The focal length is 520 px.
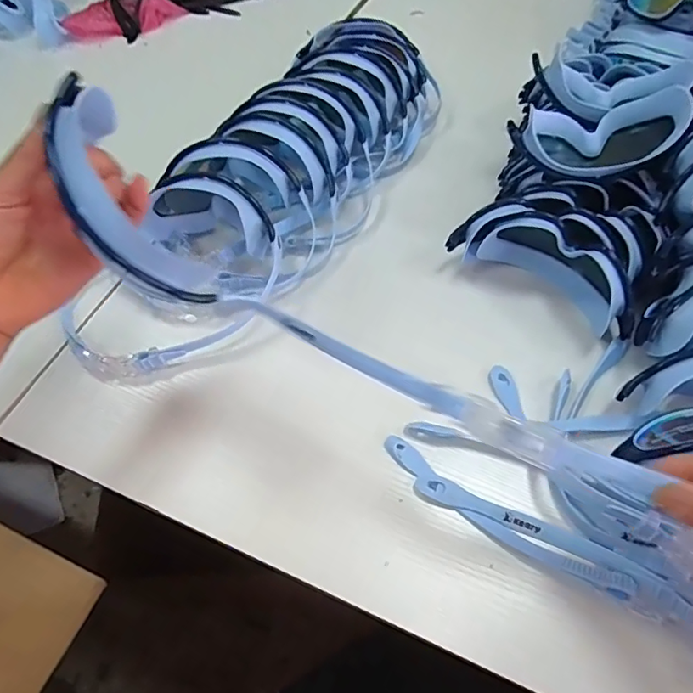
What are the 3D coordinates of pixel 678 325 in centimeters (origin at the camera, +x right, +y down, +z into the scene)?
(24.3, -1.5, 37.7)

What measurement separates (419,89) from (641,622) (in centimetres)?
55.7

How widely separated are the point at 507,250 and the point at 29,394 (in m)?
0.433

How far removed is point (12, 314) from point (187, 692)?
0.920m

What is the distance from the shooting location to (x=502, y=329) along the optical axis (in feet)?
1.481

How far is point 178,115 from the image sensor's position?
0.814 metres

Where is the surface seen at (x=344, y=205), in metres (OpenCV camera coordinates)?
(-0.002, -0.147, 0.537)

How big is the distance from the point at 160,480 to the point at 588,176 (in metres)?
0.441

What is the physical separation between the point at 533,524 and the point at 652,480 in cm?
11.0

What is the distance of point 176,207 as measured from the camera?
0.539 meters

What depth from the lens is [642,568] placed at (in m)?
0.322

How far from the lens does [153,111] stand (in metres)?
0.790

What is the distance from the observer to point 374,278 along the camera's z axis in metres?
0.488

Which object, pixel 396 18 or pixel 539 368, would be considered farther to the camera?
pixel 396 18

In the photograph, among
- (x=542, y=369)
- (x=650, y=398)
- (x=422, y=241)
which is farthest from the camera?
(x=422, y=241)

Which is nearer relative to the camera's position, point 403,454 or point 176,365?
point 403,454

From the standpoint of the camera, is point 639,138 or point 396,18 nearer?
point 639,138

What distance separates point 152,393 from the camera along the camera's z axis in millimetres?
427

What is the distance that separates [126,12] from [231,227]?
0.527 meters

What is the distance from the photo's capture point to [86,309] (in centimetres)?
47.0

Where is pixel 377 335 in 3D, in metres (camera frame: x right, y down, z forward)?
(0.027, -0.009, 0.451)

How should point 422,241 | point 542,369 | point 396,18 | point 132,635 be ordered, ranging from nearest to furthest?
point 542,369
point 422,241
point 396,18
point 132,635

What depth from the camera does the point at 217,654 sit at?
95.6 centimetres
